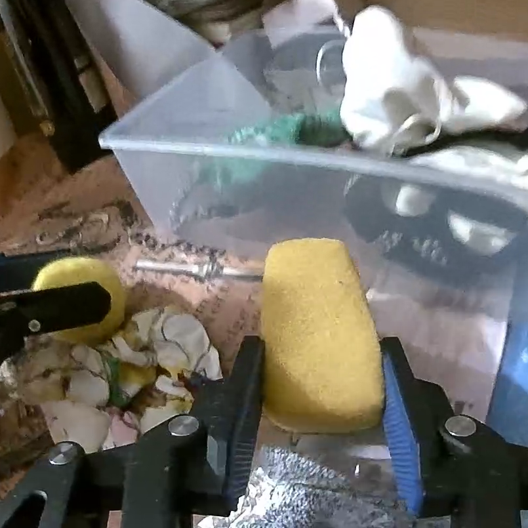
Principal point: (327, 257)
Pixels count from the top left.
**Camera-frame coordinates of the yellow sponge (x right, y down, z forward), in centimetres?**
(0.0, 2.4, 11.4)

